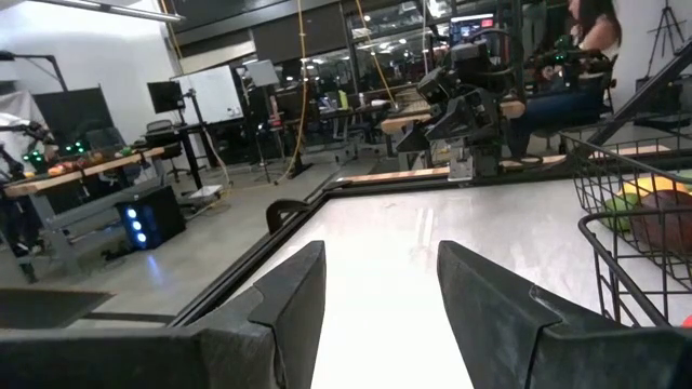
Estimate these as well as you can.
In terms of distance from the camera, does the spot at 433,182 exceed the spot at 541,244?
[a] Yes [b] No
a
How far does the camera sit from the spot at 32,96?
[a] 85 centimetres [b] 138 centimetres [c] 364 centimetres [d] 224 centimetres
c
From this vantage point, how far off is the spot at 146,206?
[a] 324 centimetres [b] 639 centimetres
a
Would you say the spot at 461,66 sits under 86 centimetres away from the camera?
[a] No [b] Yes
b
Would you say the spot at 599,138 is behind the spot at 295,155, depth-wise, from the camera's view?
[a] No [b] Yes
a
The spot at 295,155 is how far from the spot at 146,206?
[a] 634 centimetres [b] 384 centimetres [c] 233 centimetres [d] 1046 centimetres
c
